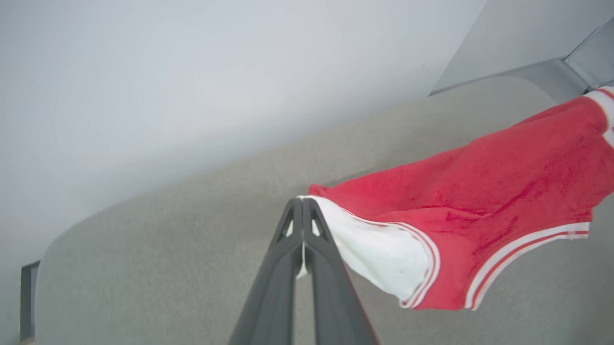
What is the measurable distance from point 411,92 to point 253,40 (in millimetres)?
476

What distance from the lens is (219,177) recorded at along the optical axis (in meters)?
0.40

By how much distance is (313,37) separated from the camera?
15.55 inches

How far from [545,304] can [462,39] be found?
0.55 meters

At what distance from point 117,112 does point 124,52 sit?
4.65 inches

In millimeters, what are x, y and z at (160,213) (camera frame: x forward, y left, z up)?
(366, 229, -75)

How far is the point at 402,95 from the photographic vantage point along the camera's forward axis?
0.65 meters

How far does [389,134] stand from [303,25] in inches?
9.65

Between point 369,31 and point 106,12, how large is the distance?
0.39 meters

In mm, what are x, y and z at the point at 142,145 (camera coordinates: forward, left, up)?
(458, 322, 41)

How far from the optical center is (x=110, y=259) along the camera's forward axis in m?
0.33

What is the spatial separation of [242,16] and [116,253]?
15.29 inches

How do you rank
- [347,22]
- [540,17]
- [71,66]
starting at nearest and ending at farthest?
1. [71,66]
2. [347,22]
3. [540,17]

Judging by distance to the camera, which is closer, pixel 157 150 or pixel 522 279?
pixel 522 279

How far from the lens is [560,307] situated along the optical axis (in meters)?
0.32

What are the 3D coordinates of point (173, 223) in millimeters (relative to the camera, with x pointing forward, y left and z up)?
(357, 203, -88)

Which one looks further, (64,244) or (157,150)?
(157,150)

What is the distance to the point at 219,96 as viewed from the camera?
430 millimetres

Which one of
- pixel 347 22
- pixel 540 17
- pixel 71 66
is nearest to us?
pixel 71 66

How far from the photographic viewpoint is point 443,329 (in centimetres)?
29.9

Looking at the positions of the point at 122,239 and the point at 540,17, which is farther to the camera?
the point at 540,17

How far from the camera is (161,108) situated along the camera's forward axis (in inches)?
15.84

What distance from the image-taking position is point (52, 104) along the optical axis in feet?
1.05
